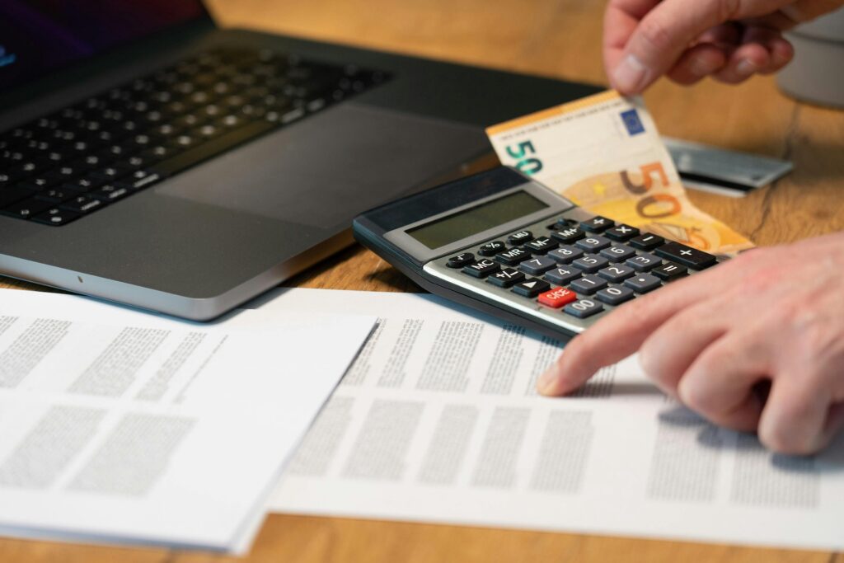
Lengthwise, the calculator comes in at around 128 mm.
The calculator lies at roughly 557 mm from the camera.
The 50 euro banknote has a depth from the camera of 638 mm.
